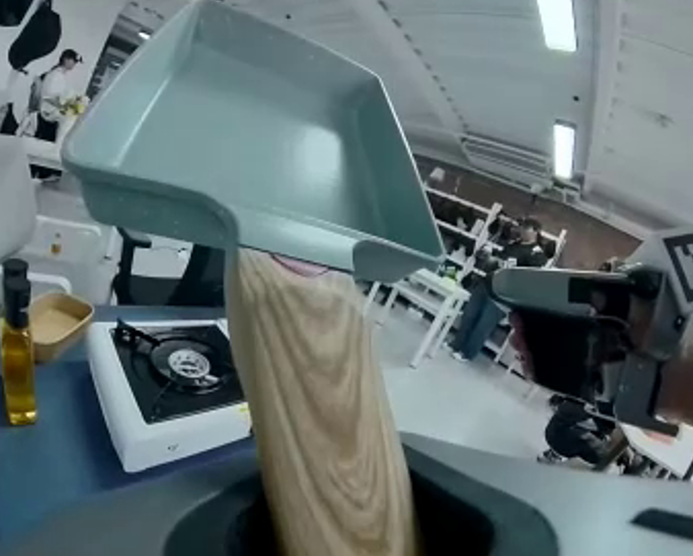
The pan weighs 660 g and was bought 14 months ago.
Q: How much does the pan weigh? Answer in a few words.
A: 660 g
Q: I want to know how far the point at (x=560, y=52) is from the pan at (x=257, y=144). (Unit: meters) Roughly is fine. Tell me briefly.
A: I get 2.9 metres.
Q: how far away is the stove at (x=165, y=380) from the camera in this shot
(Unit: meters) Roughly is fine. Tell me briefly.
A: 0.4 metres.
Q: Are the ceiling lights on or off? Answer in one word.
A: On
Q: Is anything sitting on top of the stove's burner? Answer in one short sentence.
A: No, nothing is sitting on the burner.
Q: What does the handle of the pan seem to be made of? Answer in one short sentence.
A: It seems to be made of wood, or something with a wood-grain finish.
